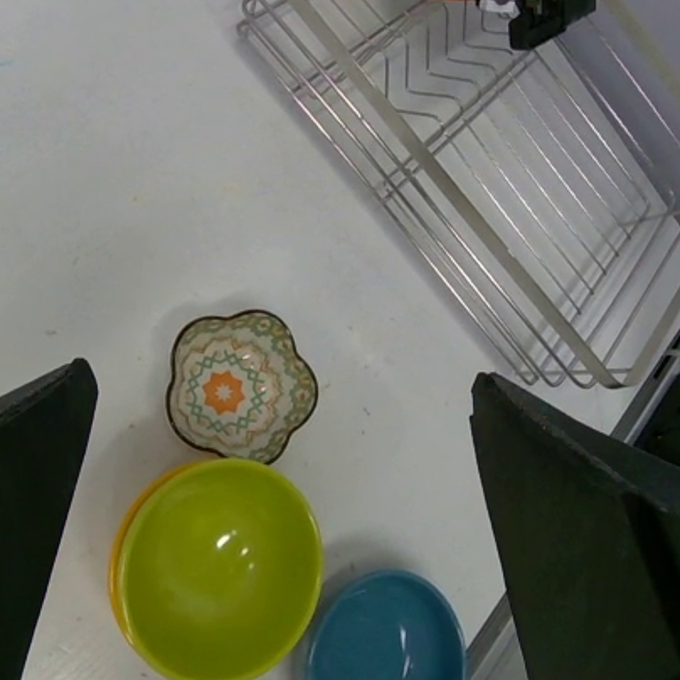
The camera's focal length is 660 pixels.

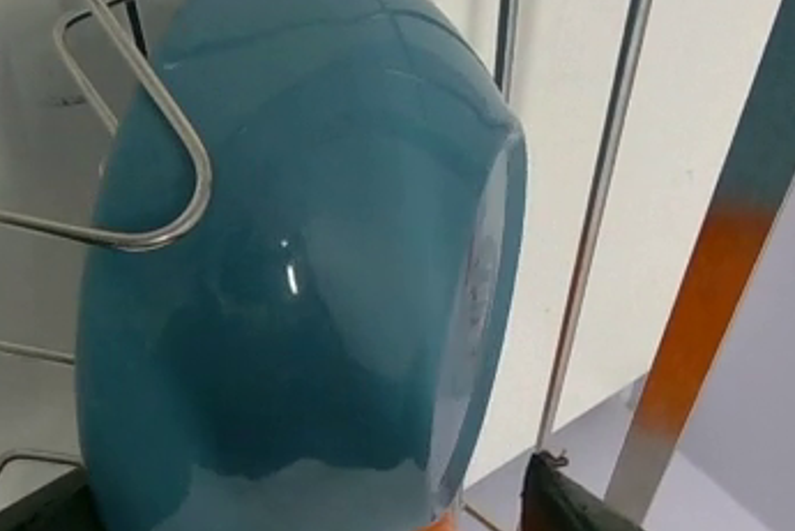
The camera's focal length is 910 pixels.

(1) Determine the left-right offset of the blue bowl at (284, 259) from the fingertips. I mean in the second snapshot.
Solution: left 3 mm
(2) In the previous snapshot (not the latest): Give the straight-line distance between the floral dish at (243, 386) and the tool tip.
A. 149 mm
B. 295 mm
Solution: B
